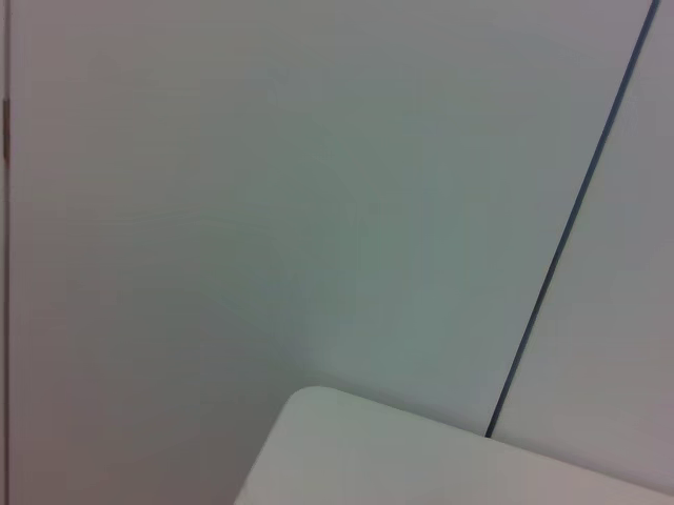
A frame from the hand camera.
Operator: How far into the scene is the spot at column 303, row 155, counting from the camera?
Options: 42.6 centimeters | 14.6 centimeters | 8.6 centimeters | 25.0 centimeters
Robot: 42.6 centimeters
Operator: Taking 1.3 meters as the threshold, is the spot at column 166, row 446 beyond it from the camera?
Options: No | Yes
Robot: No
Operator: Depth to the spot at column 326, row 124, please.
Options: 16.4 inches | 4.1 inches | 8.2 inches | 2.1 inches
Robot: 16.4 inches
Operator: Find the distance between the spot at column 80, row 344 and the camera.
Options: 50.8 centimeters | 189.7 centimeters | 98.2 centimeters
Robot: 50.8 centimeters
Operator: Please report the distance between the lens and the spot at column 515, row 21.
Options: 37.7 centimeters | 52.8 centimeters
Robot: 37.7 centimeters
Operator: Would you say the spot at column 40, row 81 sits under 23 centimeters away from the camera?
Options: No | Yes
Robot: No
